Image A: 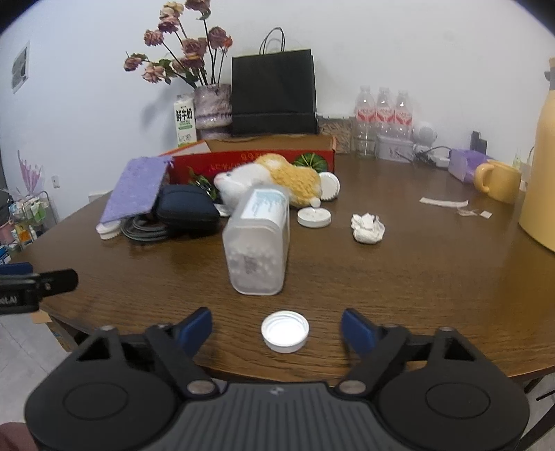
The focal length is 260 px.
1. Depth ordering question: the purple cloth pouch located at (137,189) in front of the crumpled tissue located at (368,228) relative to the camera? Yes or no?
no
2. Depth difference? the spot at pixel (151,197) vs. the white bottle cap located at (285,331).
about 6.5 inches
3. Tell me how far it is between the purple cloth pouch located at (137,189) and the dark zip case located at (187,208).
about 5.4 inches
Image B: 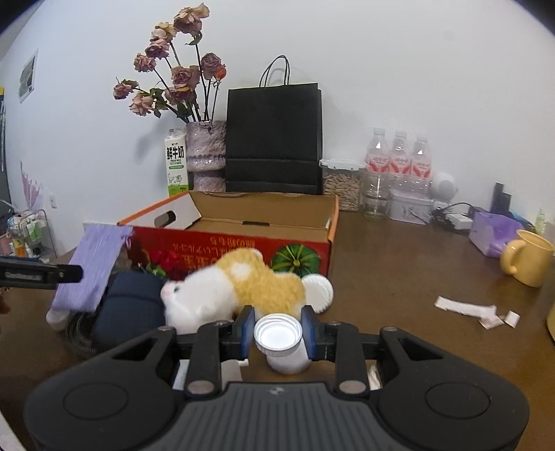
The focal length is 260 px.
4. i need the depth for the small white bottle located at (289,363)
about 8.1 inches
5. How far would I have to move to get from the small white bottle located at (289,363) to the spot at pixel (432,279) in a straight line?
about 10.4 inches
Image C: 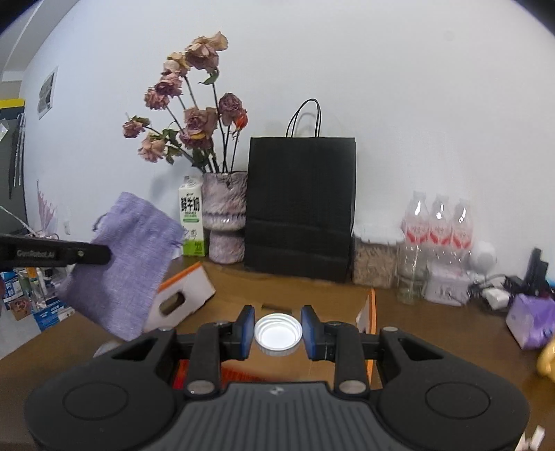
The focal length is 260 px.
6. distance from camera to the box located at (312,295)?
about 17.4 inches
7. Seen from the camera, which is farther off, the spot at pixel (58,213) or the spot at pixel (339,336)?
the spot at pixel (58,213)
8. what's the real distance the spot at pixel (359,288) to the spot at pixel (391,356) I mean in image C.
about 13.9 inches
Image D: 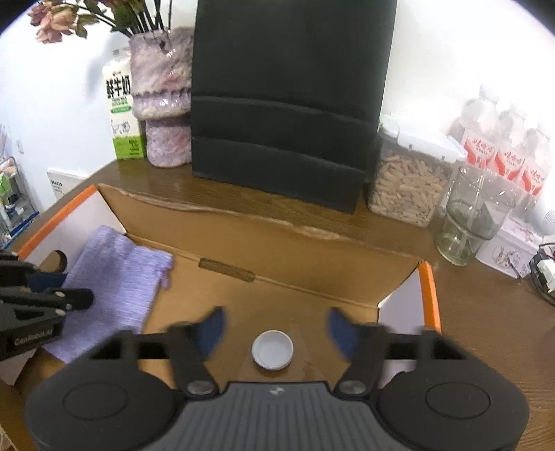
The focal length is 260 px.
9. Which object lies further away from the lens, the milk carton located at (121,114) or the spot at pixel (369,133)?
the milk carton located at (121,114)
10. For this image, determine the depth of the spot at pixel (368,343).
about 3.1 inches
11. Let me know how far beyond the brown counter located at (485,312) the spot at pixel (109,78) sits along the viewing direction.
about 3.8 inches
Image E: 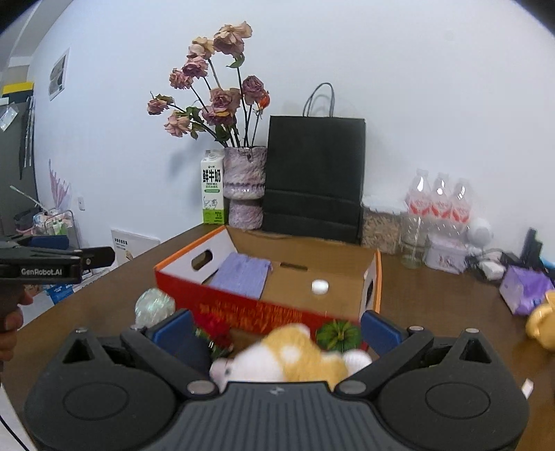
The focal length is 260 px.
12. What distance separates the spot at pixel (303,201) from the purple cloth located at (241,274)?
about 10.7 inches
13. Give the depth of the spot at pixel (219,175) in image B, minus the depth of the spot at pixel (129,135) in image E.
-9.3 inches
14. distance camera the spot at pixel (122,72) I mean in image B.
about 29.2 inches
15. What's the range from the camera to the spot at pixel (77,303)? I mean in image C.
about 7.8 inches
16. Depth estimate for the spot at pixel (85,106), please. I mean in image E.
about 40.6 inches
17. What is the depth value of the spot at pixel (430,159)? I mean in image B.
about 22.9 inches
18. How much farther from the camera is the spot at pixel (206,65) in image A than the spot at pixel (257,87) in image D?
15.8 inches
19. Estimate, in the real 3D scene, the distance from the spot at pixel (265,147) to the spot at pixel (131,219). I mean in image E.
about 32.8 inches
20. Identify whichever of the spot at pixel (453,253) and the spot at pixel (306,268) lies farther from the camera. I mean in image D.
the spot at pixel (453,253)
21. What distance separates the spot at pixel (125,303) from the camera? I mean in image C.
about 8.8 inches
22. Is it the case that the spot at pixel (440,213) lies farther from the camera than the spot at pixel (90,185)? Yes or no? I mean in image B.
no
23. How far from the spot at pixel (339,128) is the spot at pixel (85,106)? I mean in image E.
about 58.6 inches
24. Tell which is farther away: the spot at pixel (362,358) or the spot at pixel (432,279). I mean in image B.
the spot at pixel (432,279)
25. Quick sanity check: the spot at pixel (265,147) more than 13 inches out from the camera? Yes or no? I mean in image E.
yes
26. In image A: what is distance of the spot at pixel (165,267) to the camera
about 9.6 inches
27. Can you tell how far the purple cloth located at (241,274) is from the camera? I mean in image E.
about 19.5 inches
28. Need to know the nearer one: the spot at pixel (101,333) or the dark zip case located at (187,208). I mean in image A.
the spot at pixel (101,333)
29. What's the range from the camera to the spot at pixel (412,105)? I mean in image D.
about 12.1 inches
